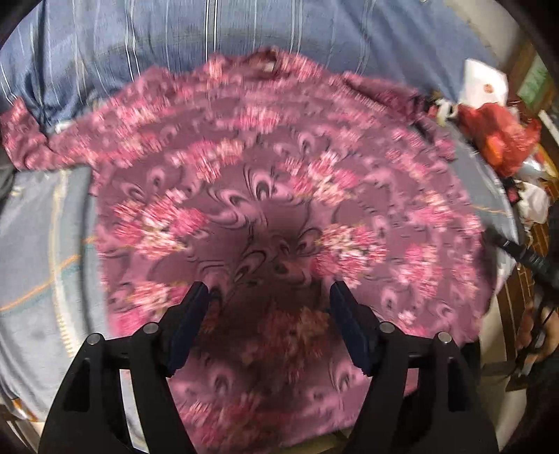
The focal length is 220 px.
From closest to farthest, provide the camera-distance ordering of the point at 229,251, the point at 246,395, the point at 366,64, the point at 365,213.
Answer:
the point at 246,395, the point at 229,251, the point at 365,213, the point at 366,64

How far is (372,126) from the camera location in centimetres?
24.3

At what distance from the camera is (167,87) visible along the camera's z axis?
0.228 metres

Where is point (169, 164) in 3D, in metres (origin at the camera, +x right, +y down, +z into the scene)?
(-0.089, -0.056, 0.170)

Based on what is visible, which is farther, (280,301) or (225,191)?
(225,191)

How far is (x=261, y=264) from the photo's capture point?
14.5 cm

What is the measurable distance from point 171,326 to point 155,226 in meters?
0.093

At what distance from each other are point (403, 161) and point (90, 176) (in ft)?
1.141

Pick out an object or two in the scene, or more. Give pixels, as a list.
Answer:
- blue striped sheet [244,31]
- bed [42,251]

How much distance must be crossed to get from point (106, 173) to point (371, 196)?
25.2 centimetres

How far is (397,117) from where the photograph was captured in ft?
0.879

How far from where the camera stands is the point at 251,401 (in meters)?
0.102

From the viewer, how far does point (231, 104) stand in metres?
0.225

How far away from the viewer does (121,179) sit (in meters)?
0.156

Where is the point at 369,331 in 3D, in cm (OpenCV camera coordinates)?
(3.9, 4.1, 7.1)

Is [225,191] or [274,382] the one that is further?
[225,191]

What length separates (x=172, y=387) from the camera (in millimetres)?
97

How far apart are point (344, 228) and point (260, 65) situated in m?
0.304
